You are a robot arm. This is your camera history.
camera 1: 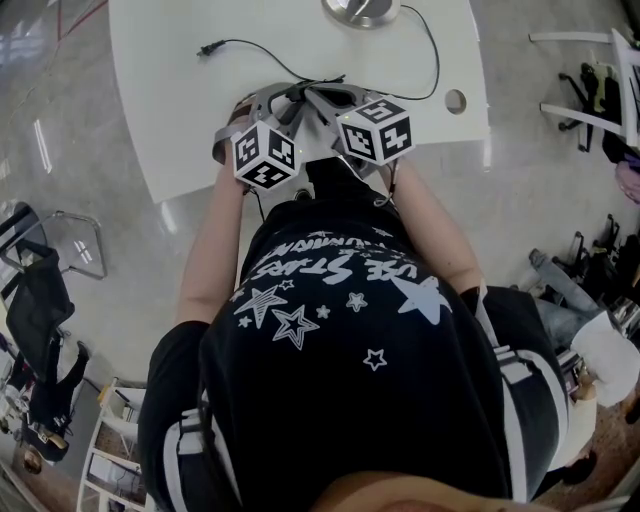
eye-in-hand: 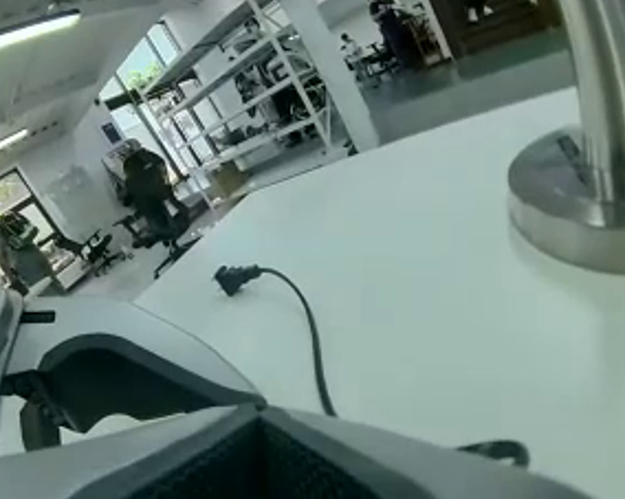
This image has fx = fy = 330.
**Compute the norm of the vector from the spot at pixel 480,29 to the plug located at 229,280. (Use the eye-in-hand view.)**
471 cm

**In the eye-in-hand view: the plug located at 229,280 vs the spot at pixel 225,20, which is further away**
The spot at pixel 225,20

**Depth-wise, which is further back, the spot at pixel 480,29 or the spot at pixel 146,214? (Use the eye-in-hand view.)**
The spot at pixel 480,29

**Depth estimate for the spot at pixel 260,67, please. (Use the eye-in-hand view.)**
309 cm

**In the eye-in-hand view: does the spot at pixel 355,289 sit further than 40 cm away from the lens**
No

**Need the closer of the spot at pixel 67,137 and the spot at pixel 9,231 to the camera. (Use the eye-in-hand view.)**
The spot at pixel 9,231

